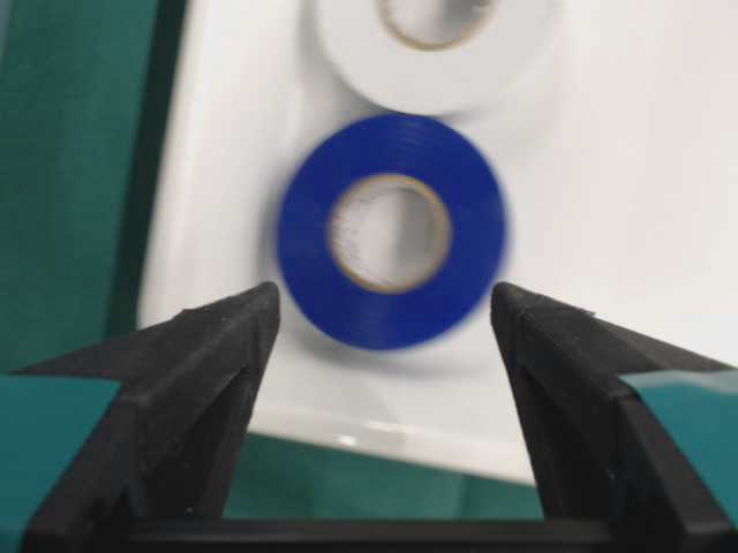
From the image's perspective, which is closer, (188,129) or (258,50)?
(188,129)

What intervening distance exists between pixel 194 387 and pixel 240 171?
0.144 metres

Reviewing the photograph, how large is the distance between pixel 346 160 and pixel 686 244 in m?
0.108

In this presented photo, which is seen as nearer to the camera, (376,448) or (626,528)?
(626,528)

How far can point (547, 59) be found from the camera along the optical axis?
23.4cm

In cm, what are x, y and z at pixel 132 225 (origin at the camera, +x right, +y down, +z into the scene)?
(-8.2, -1.7, 26.8)

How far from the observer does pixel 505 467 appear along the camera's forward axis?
0.197 metres

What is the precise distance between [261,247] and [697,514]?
184mm

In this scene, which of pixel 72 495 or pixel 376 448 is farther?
pixel 376 448

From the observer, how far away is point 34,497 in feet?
0.252

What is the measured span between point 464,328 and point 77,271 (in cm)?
14.3

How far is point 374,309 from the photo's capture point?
0.227m

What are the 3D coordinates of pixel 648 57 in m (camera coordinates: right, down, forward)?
(0.091, -0.067, 0.228)

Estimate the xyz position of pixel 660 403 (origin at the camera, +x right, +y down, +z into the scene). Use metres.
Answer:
(0.038, 0.017, 0.092)

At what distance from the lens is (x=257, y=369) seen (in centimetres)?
15.7

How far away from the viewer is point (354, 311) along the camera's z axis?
22.8 centimetres

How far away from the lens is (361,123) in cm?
22.8

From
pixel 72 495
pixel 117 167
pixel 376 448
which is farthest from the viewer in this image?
pixel 117 167

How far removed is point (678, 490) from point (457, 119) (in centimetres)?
16.4

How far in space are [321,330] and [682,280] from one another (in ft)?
0.368

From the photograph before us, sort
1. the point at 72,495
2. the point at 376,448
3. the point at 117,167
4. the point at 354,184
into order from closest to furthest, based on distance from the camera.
the point at 72,495
the point at 376,448
the point at 354,184
the point at 117,167

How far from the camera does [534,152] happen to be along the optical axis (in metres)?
0.235

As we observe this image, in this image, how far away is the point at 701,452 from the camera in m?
0.087
